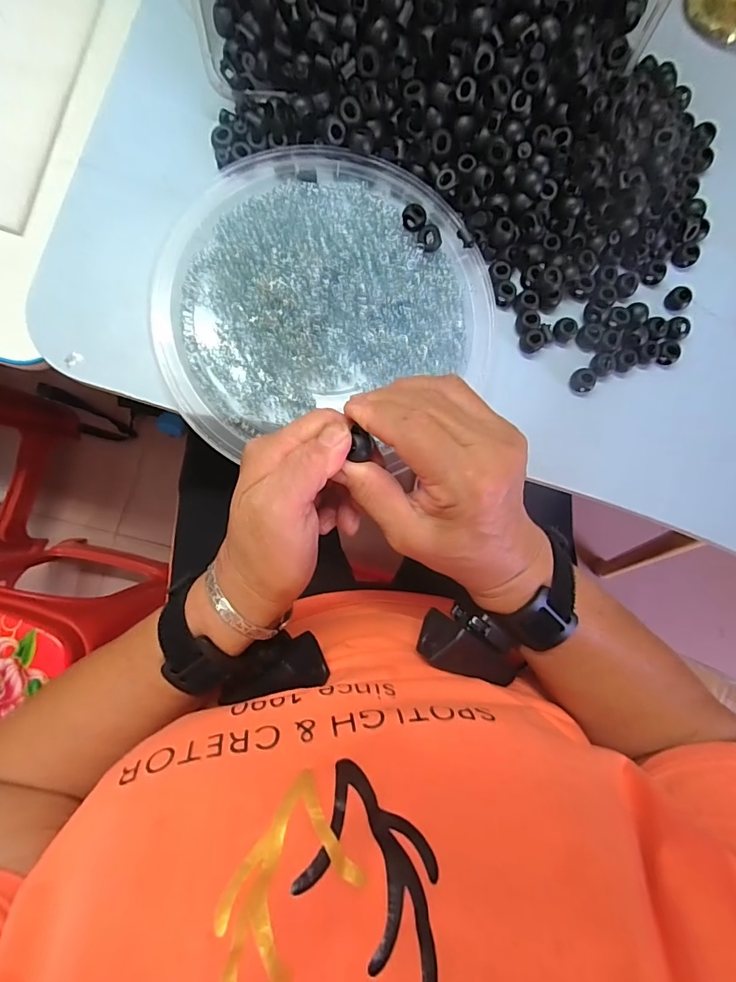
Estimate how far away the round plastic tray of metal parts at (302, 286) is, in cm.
31.9
